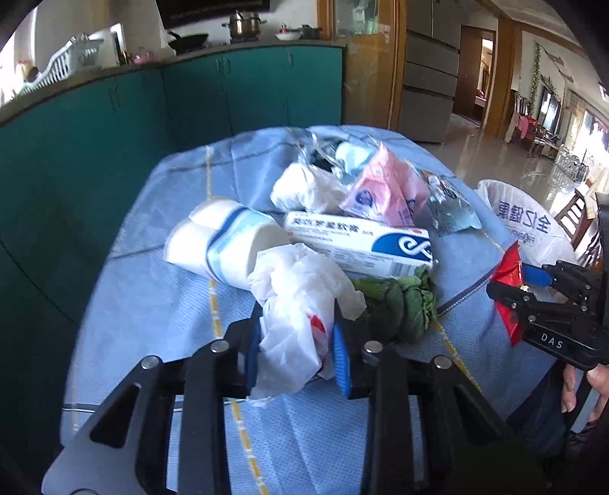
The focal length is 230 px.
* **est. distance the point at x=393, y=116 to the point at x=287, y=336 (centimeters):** 139.1
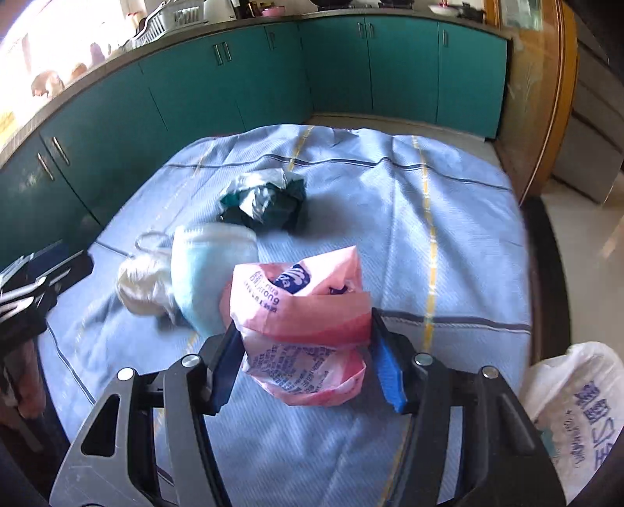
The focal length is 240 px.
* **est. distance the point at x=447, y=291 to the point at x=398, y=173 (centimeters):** 13.3
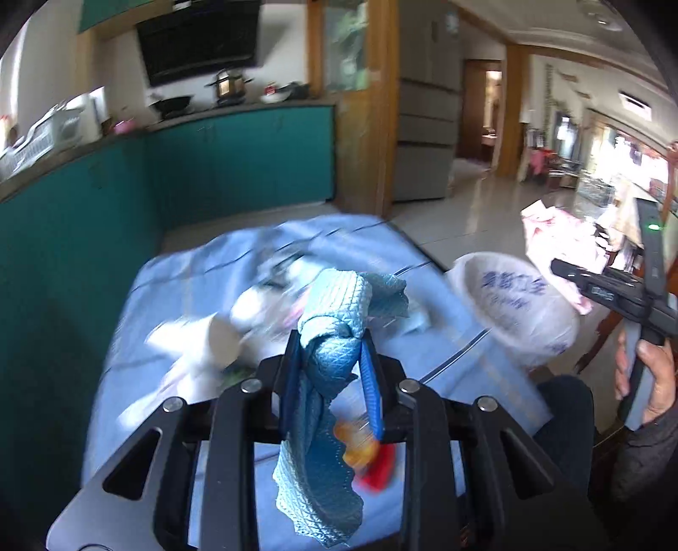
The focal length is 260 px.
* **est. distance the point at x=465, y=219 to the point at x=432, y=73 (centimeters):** 120.4
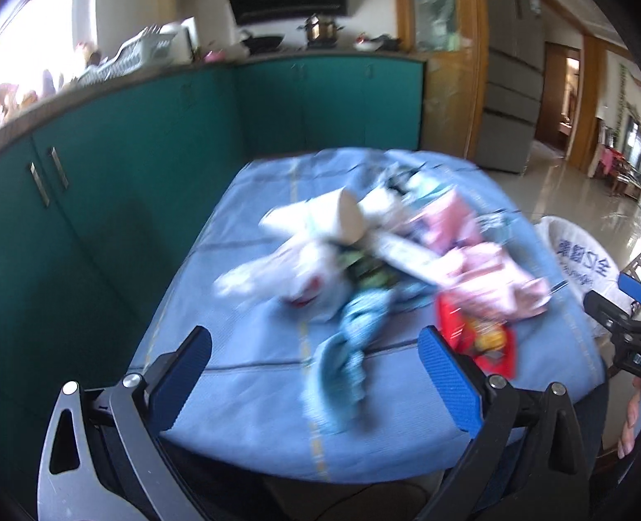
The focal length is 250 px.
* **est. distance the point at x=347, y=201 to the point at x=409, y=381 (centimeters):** 17.5
